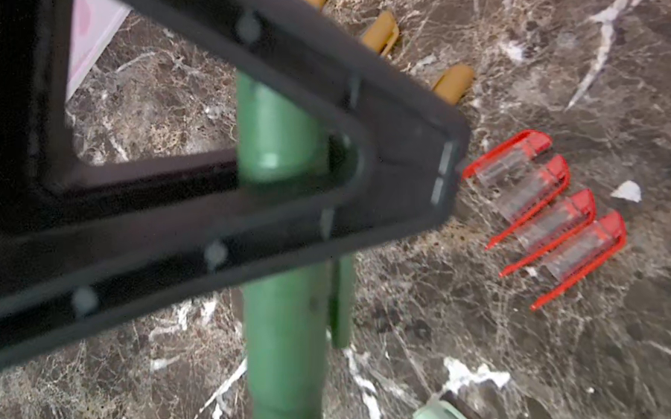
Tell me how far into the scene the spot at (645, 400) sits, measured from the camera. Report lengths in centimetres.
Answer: 21.5
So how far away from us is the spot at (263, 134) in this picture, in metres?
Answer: 0.064
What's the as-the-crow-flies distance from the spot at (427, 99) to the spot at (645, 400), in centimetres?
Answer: 20.2
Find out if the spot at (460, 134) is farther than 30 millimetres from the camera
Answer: Yes.
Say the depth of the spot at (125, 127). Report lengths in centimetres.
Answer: 37.0
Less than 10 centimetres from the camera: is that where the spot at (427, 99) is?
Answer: Yes.
